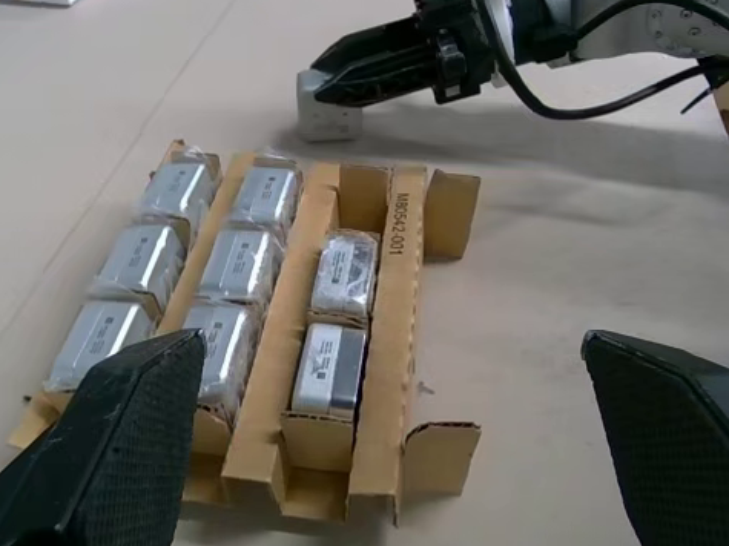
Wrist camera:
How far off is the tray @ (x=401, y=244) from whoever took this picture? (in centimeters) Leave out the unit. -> 27.8
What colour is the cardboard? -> Brown
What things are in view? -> Silver-grey box-shaped items, some in clear plastic, sit in cardboard holders on a pale surface, with black gripper fingers, another robot gripper holding a small pale block, and a black cable.
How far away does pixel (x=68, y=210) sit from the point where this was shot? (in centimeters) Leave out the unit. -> 34.3
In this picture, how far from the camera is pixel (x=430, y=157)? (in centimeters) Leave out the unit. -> 38.3
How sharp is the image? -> The image is slightly soft and grainy, but the main objects are clear.
